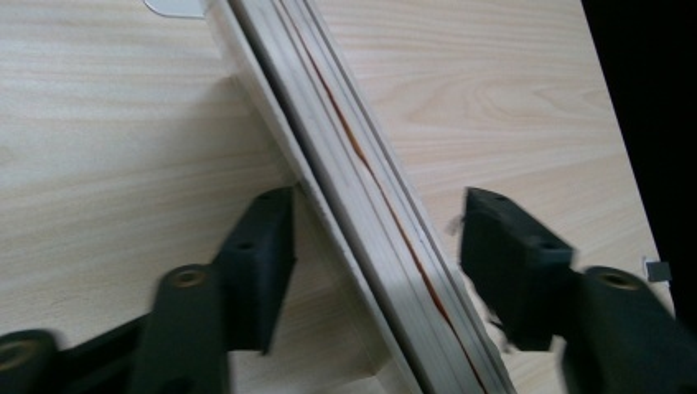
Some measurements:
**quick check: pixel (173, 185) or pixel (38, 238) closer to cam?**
In this photo, of pixel (173, 185) and pixel (38, 238), the one closer to the camera is pixel (38, 238).

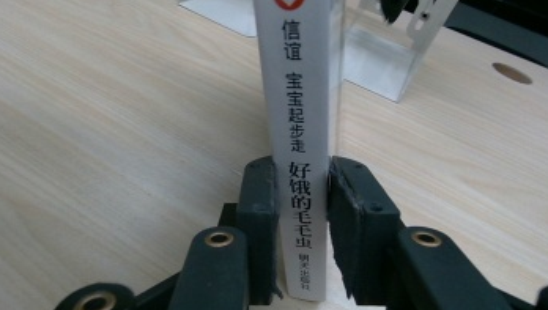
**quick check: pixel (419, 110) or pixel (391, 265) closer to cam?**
In this photo, of pixel (419, 110) and pixel (391, 265), the one closer to the camera is pixel (391, 265).

